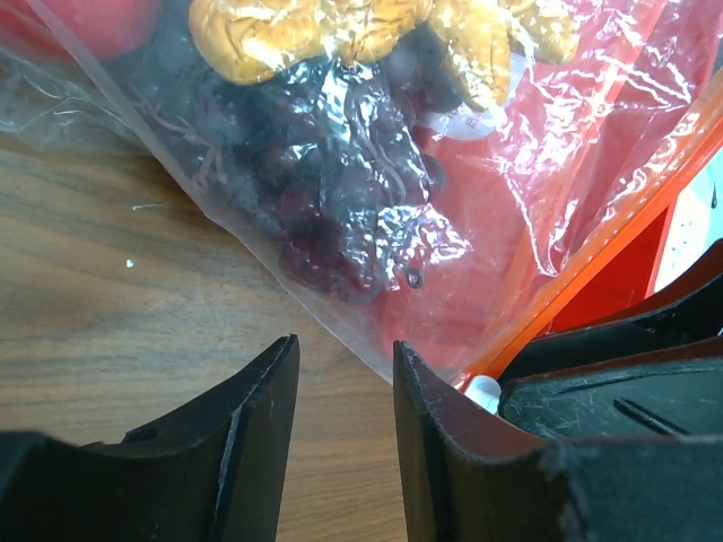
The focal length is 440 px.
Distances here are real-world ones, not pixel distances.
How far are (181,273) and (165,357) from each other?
1.69 inches

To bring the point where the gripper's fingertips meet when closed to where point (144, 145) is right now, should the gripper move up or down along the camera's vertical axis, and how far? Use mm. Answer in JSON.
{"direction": "up", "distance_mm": 83}

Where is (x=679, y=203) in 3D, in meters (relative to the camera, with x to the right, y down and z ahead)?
(0.393, -0.090, 0.550)

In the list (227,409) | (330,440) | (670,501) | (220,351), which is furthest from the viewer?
(330,440)

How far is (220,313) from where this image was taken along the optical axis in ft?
0.764

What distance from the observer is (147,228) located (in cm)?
20.5

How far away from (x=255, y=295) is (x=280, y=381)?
0.135 meters

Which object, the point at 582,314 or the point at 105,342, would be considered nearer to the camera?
the point at 105,342

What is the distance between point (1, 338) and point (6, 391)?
0.023m

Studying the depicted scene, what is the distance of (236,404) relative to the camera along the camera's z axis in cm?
8.8

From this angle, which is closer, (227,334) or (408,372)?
(408,372)

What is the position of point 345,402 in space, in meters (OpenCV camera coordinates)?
(-0.016, 0.085, 0.293)

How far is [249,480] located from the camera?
3.33 inches

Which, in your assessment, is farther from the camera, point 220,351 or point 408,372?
point 220,351

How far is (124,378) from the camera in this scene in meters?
0.210

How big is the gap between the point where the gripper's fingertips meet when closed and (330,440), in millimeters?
167

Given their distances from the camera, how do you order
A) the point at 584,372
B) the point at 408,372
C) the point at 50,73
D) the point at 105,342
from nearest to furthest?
the point at 408,372
the point at 584,372
the point at 50,73
the point at 105,342

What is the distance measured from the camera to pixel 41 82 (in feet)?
0.570

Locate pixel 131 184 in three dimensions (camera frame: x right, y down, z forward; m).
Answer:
(-0.108, -0.041, 0.198)

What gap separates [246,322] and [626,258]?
333 millimetres

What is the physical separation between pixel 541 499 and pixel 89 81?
22.1 cm

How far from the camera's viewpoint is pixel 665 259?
1.799 ft

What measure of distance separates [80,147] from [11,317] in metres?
0.076

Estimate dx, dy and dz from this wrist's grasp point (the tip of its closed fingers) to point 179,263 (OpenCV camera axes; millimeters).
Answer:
(-85, -30, 68)

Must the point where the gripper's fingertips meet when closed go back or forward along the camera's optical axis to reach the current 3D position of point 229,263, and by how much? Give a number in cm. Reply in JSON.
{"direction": "forward", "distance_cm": 8.3}

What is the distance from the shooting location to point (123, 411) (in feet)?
0.694

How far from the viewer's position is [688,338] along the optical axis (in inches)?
6.75
